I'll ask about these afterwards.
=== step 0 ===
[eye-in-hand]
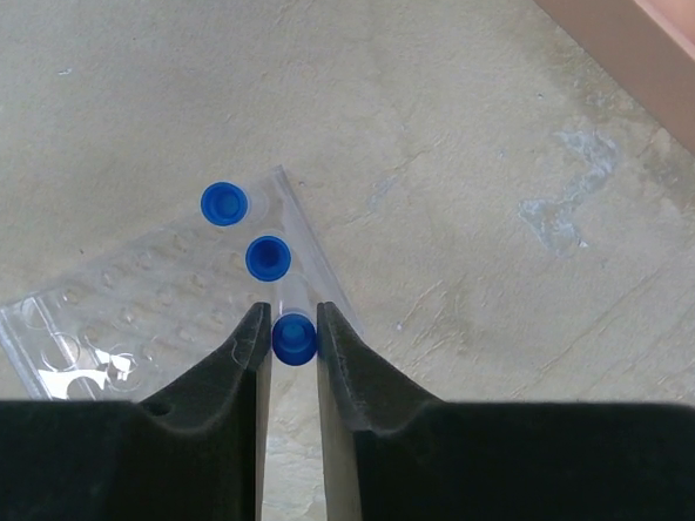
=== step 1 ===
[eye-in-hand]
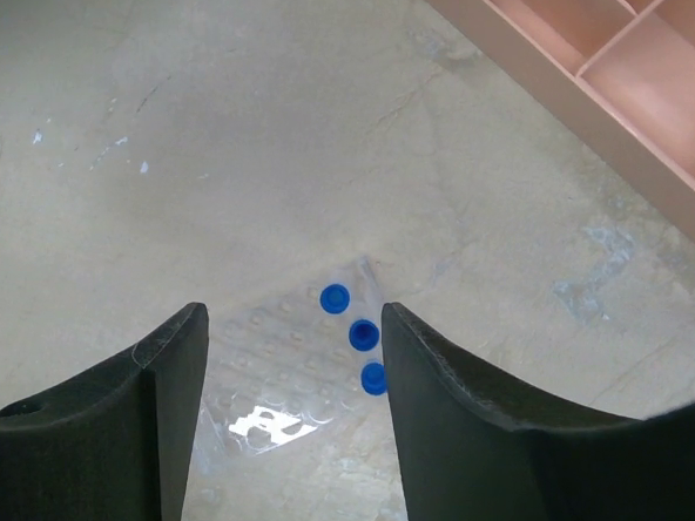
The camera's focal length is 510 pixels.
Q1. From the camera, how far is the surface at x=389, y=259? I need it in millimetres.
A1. Approximately 306 mm.

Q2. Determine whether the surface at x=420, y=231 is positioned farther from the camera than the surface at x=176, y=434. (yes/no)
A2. Yes.

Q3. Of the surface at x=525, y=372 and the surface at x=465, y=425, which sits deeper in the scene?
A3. The surface at x=525, y=372.

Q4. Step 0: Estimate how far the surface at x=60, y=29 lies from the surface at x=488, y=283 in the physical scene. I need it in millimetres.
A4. Approximately 227 mm.

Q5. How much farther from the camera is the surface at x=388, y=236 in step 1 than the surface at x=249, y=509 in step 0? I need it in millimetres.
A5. 228 mm.

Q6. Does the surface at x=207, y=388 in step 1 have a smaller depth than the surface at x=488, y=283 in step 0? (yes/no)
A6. No.

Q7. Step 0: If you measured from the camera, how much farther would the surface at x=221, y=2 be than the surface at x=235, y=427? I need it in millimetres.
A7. Approximately 158 mm.

